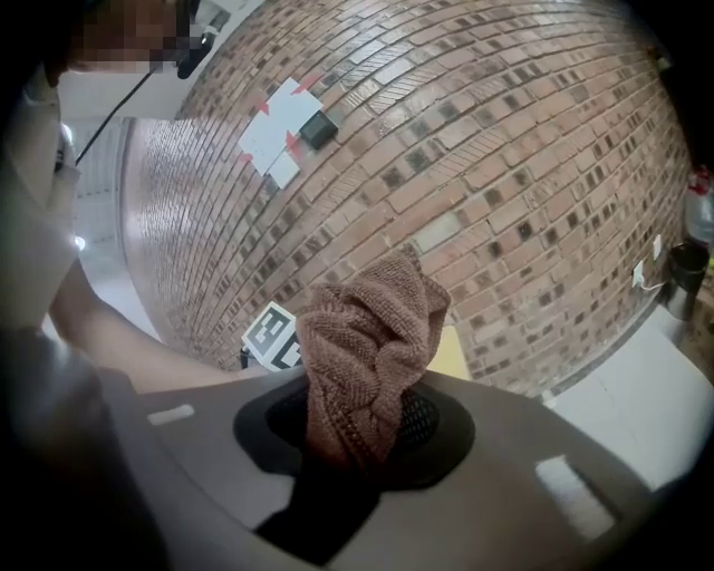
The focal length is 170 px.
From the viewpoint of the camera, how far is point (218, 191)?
0.55 m

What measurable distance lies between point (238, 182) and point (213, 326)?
3.333 ft

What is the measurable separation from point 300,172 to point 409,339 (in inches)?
21.44

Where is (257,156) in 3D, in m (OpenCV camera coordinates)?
(-0.348, -0.421, 0.454)

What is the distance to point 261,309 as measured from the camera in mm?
705

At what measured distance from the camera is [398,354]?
6.5 cm

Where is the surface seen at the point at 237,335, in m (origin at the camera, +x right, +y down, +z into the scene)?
(-0.740, 0.346, 0.874)

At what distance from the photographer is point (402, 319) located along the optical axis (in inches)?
2.78

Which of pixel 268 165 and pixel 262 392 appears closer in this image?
pixel 262 392

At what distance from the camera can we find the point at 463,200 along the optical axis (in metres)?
0.36

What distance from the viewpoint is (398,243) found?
443mm

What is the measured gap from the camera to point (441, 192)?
367 millimetres

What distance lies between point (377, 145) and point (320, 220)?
0.26m

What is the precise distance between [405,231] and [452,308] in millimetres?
266

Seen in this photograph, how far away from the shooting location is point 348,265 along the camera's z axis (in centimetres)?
50.8

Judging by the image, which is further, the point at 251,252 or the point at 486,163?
the point at 251,252

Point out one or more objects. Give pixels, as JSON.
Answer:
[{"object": "bunched brown cloth", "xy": [368, 336]}]

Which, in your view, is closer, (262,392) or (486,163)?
(262,392)
